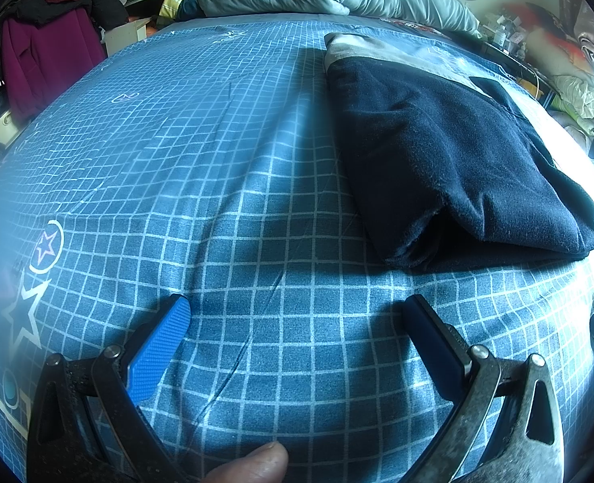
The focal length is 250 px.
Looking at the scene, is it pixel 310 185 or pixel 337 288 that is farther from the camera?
pixel 310 185

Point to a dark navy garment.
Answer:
(454, 161)

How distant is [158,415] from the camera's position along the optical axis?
0.235ft

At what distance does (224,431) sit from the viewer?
0.235ft

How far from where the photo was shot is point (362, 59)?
170mm

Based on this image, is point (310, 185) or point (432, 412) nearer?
point (432, 412)

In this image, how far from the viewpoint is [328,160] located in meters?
0.139

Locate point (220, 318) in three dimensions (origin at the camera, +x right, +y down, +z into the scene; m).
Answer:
(-0.032, 0.032, 0.097)

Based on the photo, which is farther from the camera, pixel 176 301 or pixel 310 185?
pixel 310 185

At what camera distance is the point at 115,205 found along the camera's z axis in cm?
11.5

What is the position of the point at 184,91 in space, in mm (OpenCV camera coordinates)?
(-113, -149, 197)

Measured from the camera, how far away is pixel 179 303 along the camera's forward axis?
9.1 cm

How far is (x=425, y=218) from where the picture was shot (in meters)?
0.085

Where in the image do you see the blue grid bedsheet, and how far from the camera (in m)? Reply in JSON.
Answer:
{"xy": [225, 185], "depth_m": 0.125}

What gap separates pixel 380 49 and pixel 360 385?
326 millimetres

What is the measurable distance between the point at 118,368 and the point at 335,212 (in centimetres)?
11.3

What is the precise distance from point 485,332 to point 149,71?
0.453 m

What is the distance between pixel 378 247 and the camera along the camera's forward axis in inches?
4.08

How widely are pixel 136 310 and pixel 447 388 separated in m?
0.128
